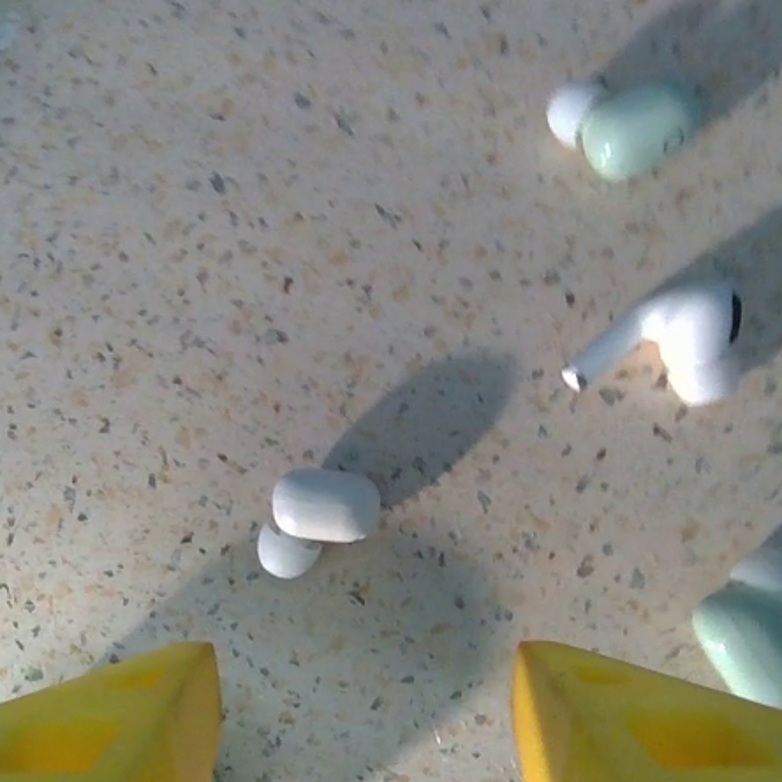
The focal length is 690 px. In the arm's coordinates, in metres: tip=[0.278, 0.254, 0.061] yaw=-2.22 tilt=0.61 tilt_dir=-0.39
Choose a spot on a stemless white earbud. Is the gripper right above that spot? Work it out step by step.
Stemless white earbud: at (317, 513)
Where the gripper would land: (407, 621)
Gap right in the image ≈ -0.017 m
Gap up in the image ≈ 0.022 m
Image right, in the arm's axes = (cos(yaw), sin(yaw)) = (cos(-2.22), sin(-2.22)) = (-0.605, -0.797)
Image up, in the arm's axes = (-sin(yaw), cos(yaw)) = (0.797, -0.605)
Move = gap right * image right + gap up * image up = -0.017 * (-0.605, -0.797) + 0.022 * (0.797, -0.605) = (0.028, 0.000) m
Target = tip + move = (0.278, 0.254) + (0.028, 0.000) = (0.306, 0.254) m
Distance to move = sqrt(0.028^2 + 0.000^2) = 0.028 m
Lined up (within 0.02 m)? 0.028 >= 0.02, so no
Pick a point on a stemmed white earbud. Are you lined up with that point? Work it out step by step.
Stemmed white earbud: at (670, 337)
Where the gripper would land: (407, 621)
Gap right in the image ≈ 0.051 m
Gap up in the image ≈ 0.054 m
Image right, in the arm's axes = (cos(yaw), sin(yaw)) = (cos(-2.22), sin(-2.22)) = (-0.605, -0.797)
Image up, in the arm's axes = (-sin(yaw), cos(yaw)) = (0.797, -0.605)
Move = gap right * image right + gap up * image up = 0.051 * (-0.605, -0.797) + 0.054 * (0.797, -0.605) = (0.012, -0.073) m
Target = tip + move = (0.278, 0.254) + (0.012, -0.073) = (0.290, 0.181) m
Distance to move = sqrt(0.012^2 + (-0.073)^2) = 0.074 m
Lined up (within 0.02 m)? 0.074 >= 0.02, so no
